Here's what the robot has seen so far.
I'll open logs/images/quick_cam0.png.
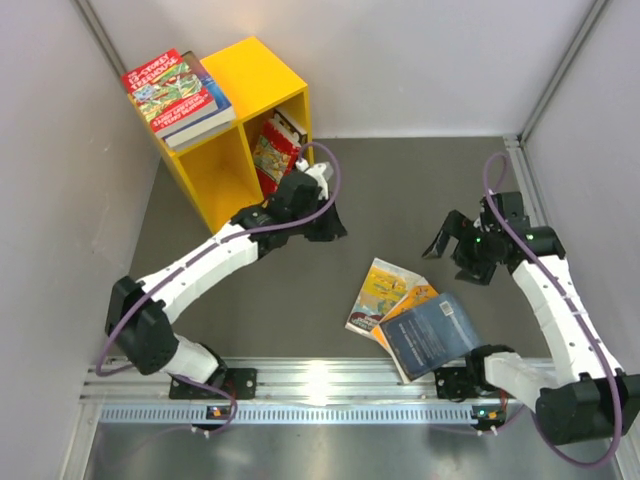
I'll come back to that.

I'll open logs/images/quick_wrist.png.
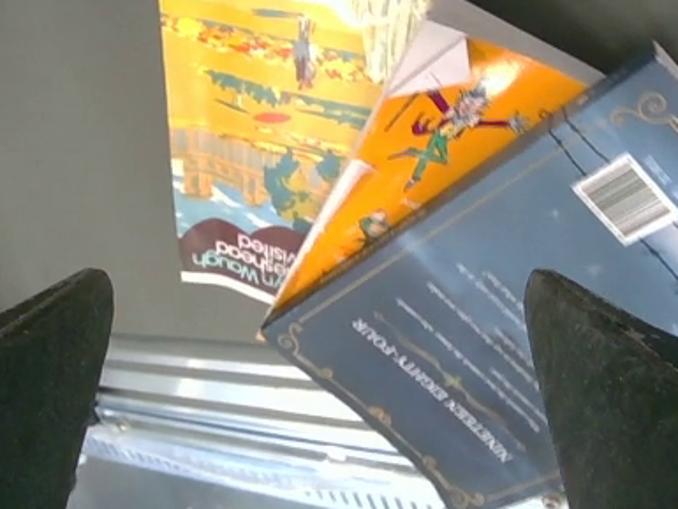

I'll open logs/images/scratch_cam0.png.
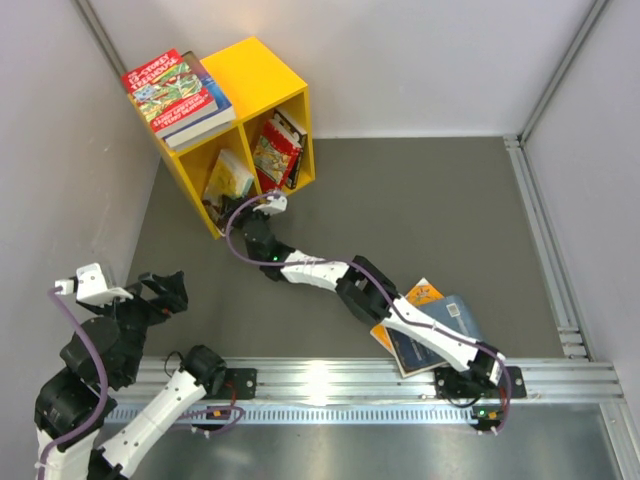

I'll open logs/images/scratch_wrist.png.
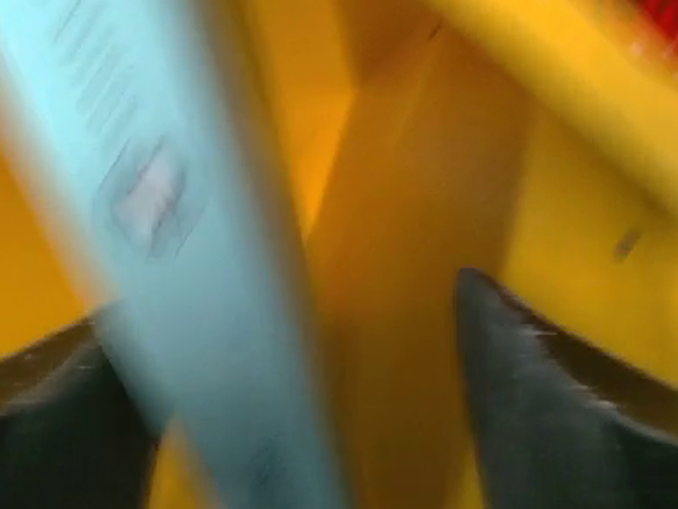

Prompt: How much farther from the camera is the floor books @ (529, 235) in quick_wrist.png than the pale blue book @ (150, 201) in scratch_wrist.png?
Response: 18.4cm

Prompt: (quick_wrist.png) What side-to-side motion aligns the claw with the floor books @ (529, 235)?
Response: right by 7.7cm

